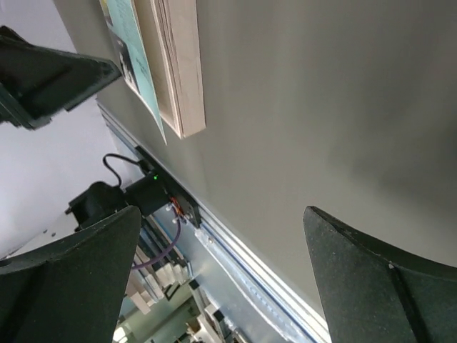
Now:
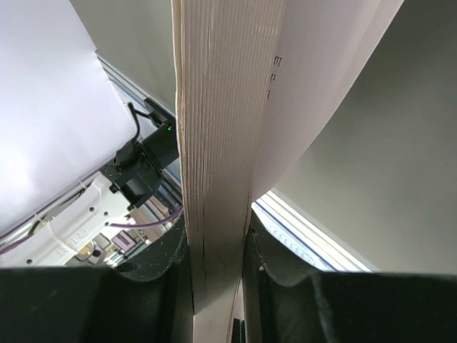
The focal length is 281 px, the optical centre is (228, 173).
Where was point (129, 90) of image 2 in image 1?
[123, 136]
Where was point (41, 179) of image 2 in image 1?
[22, 219]
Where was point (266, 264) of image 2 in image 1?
on the gripper
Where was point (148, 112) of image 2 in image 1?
[137, 159]
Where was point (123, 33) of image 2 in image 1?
[120, 84]
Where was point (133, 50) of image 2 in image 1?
[128, 100]
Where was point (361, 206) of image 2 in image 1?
hidden
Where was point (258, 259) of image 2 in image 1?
on the gripper
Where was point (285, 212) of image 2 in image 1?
[267, 275]
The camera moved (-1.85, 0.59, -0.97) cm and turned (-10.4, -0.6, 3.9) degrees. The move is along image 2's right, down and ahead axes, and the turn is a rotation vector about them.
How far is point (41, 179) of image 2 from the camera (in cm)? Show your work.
Same point in image 1: (22, 219)
Lens distortion: small
With the camera's turn undone = (22, 219) rotated by (10.4, 0.6, -3.9) degrees = (32, 181)
Parallax in x = 32 - 41 = -9 px, too small to triangulate
Depth ≈ 71.5 cm
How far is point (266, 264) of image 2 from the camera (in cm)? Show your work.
Same point in image 1: it moves with the camera, so can't triangulate
Depth ≈ 8.0 cm
